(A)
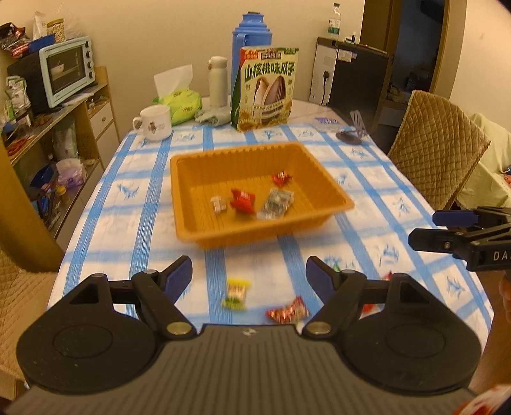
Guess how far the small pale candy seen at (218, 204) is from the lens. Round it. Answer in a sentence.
The distance from the camera to the small pale candy seen at (218, 204) is 42 cm.

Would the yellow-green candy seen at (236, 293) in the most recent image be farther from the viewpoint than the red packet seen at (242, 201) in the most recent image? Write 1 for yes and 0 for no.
0

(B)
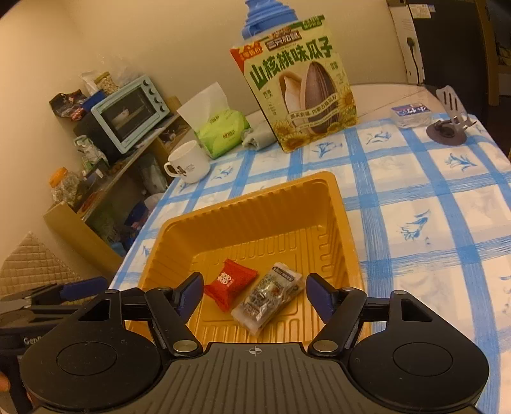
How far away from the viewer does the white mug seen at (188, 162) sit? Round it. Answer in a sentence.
From where the picture was taken, the white mug seen at (188, 162) is about 53 cm away.

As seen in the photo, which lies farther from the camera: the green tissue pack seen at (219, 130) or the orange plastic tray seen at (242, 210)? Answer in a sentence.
Depth comparison of the green tissue pack seen at (219, 130) and the orange plastic tray seen at (242, 210): the farther is the green tissue pack.

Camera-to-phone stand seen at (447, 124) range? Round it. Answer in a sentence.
The range from the camera to the phone stand seen at (447, 124) is 33 cm.

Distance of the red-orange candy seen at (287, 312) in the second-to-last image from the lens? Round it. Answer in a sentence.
The picture puts the red-orange candy seen at (287, 312) in the second-to-last image at a depth of 28 cm.

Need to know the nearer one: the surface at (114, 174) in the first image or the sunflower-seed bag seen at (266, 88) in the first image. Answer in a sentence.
Of the surface at (114, 174) in the first image and the sunflower-seed bag seen at (266, 88) in the first image, nearest the camera position is the surface at (114, 174) in the first image.

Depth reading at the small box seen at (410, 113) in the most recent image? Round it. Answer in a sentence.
The small box seen at (410, 113) in the most recent image sits 36 cm from the camera.

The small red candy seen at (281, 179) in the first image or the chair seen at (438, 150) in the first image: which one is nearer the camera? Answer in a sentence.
The small red candy seen at (281, 179) in the first image and the chair seen at (438, 150) in the first image differ in depth, and the closer of them is the small red candy.

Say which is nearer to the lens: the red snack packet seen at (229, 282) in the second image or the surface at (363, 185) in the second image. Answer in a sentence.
The red snack packet seen at (229, 282) in the second image and the surface at (363, 185) in the second image differ in depth, and the closer of them is the red snack packet seen at (229, 282) in the second image.

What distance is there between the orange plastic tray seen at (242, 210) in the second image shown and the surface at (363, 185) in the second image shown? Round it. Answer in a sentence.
As the crow flies, the orange plastic tray seen at (242, 210) in the second image shown to the surface at (363, 185) in the second image shown is 19 cm.

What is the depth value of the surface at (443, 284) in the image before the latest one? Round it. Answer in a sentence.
The scene depth at the surface at (443, 284) in the image before the latest one is 31 cm.

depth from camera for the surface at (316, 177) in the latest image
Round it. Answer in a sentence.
From the lens, the surface at (316, 177) in the latest image is about 29 cm away.

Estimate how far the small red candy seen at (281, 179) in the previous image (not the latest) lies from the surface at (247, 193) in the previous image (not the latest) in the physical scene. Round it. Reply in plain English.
Straight-line distance, the surface at (247, 193) in the previous image (not the latest) to the small red candy seen at (281, 179) in the previous image (not the latest): 8 cm.

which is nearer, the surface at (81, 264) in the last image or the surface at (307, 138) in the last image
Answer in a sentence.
In the comparison between the surface at (81, 264) in the last image and the surface at (307, 138) in the last image, the closer to the camera is the surface at (307, 138) in the last image.

